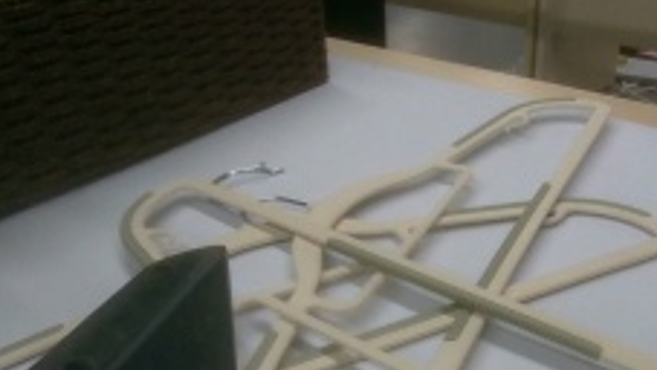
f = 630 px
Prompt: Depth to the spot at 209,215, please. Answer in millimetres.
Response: Approx. 396 millimetres.

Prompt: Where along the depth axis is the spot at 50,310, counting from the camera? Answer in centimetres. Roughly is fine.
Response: Approx. 33 centimetres.

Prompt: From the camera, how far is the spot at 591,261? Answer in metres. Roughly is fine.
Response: Approx. 0.31 metres.

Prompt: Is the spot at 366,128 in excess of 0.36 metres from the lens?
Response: Yes.

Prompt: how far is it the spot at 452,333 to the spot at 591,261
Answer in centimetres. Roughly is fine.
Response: Approx. 9 centimetres.

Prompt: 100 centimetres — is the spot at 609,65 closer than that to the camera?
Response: No.

